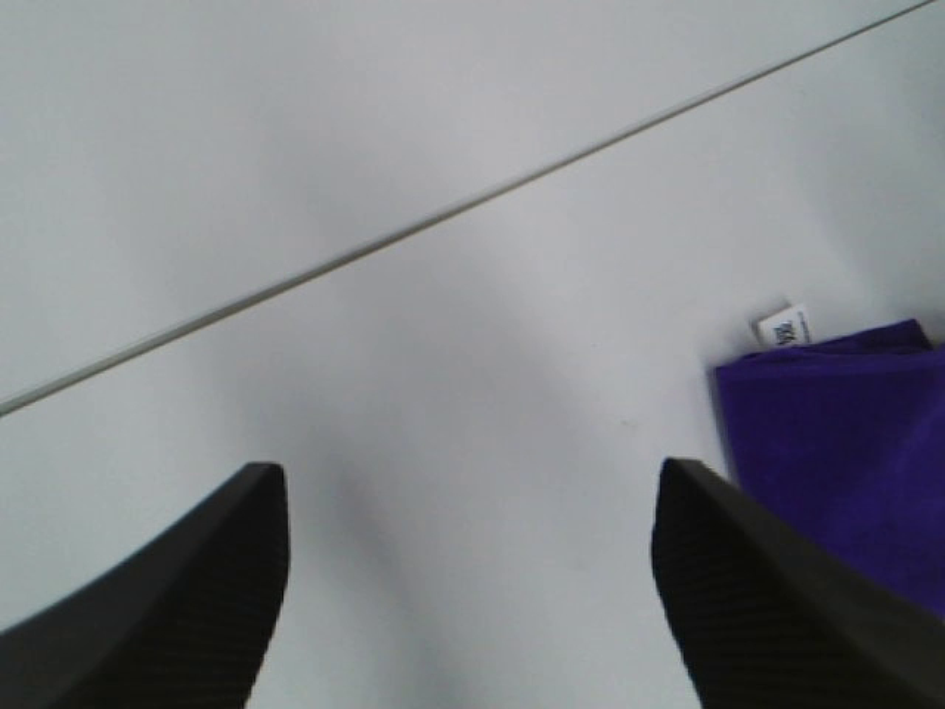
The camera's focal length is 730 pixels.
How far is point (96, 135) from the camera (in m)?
0.370
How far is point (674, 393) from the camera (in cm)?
35.0
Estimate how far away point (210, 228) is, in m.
0.360
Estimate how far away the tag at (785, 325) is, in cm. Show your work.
Real span ≈ 2.7 cm
Edge pixels: (755, 330), (808, 322)
Span in the image = √((808 − 755)² + (330 − 322)²) = 54 px
Depth = focal length × real span / span in the image = 730 × 2.7 / 54 = 36.5 cm
